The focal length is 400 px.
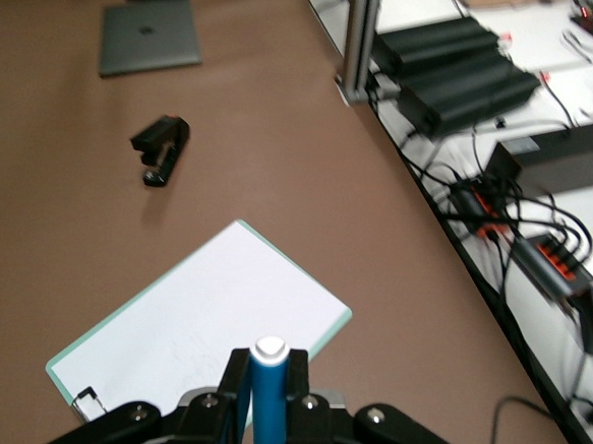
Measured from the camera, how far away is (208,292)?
20.42 inches

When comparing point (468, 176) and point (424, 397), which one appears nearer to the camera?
point (424, 397)

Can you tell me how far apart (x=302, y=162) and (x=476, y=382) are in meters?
0.416

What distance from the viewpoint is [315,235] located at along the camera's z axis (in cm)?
57.9

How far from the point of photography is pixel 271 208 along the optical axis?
2.002 feet

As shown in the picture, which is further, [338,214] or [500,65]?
[500,65]

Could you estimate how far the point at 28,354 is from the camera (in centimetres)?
46.7

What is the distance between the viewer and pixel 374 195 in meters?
0.629

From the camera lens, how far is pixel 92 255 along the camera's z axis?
0.555m

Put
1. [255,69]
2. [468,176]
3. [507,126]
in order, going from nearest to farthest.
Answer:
[468,176], [507,126], [255,69]

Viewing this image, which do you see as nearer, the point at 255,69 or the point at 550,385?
the point at 550,385

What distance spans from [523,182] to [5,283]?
2.461 ft

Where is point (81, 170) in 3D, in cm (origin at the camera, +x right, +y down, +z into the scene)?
(-35.9, -8.7, 65.8)

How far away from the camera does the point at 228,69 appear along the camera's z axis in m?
0.843

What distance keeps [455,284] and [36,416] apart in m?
0.530

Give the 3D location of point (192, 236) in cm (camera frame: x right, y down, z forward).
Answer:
(-15.2, 2.1, 57.6)

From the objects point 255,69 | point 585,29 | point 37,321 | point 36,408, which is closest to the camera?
point 36,408

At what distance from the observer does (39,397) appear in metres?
0.437

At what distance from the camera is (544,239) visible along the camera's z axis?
1.801 ft

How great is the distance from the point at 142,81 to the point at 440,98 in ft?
1.928

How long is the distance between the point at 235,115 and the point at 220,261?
1.071 feet

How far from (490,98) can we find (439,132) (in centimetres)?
11.7

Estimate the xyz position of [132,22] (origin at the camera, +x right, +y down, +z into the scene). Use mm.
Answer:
(-389, -473, 941)
